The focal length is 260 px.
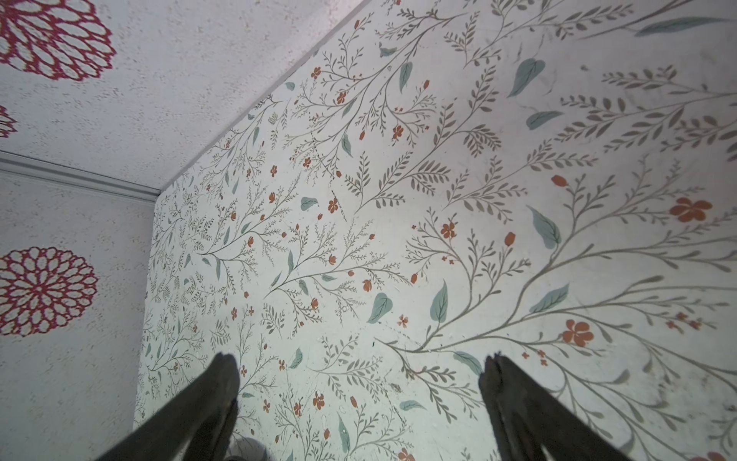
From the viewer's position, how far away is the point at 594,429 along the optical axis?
0.15 metres

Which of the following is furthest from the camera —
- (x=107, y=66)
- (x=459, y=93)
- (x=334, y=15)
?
(x=107, y=66)

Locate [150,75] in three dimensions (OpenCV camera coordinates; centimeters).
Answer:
(-36.3, -23.4, 43.2)

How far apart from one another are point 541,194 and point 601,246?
48 millimetres

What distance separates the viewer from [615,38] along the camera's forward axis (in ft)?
0.59

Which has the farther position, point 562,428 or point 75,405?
point 75,405

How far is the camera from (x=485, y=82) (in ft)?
0.75

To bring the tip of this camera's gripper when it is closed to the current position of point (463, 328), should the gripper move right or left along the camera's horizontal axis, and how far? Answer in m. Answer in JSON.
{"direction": "right", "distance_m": 0.079}

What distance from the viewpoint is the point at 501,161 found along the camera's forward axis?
0.690 ft

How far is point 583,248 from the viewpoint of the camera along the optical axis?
172 millimetres

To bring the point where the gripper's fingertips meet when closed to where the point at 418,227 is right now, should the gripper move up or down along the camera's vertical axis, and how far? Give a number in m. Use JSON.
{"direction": "up", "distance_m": 0.048}

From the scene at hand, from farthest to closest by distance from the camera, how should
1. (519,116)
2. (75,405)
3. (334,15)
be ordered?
(75,405) → (334,15) → (519,116)

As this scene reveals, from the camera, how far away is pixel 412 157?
0.847 ft

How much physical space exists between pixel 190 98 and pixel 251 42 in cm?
17.3

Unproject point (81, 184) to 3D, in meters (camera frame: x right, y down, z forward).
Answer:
(-0.687, -0.090, 0.620)

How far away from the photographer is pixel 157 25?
1.207 ft

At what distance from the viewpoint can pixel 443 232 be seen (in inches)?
8.97

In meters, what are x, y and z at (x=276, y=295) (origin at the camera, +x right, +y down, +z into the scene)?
(-0.121, 0.089, 0.345)

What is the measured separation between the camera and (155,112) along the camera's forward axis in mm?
498

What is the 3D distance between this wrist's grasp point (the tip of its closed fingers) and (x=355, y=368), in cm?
18.3

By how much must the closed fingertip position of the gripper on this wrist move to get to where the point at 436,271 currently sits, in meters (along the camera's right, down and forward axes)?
(0.063, -0.012, 0.132)

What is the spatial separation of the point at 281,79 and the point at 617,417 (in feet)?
1.69

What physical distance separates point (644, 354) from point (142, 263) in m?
0.93

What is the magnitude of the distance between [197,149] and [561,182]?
70.2 cm

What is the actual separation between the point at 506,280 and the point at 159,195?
81.8 cm

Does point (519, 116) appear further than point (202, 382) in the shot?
Yes

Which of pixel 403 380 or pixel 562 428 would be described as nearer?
pixel 562 428
